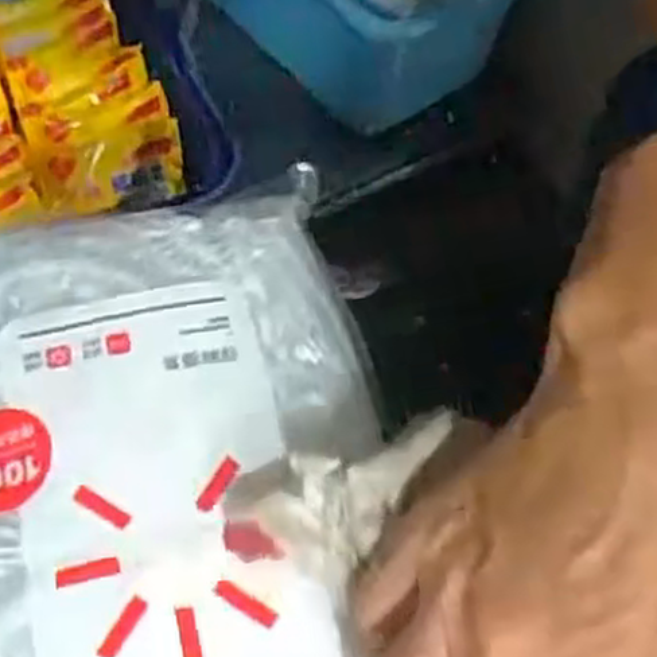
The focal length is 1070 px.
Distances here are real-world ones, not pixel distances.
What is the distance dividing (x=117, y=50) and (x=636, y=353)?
0.604 m

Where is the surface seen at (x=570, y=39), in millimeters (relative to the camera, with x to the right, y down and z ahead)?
(180, -219, 820)

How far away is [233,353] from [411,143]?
52.6 cm

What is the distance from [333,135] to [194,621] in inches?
22.86

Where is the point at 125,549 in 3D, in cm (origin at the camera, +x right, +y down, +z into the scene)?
(-6.1, 6.6, 32.6)

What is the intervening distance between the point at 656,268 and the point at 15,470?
0.656 ft

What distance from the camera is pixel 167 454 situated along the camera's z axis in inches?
13.42

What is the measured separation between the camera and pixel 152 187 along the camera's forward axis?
78.5 cm

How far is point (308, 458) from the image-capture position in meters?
0.333

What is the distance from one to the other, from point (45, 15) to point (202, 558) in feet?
1.973

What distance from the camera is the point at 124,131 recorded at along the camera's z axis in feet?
2.535

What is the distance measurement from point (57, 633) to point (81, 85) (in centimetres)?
55.5

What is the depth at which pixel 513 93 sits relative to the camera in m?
0.839

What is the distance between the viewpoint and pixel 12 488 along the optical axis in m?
0.337

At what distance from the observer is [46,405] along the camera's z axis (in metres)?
0.349

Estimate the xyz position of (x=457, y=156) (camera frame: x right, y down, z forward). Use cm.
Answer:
(10.0, -13.8, 86.1)

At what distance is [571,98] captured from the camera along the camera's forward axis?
83.6cm

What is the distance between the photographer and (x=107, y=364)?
356 millimetres
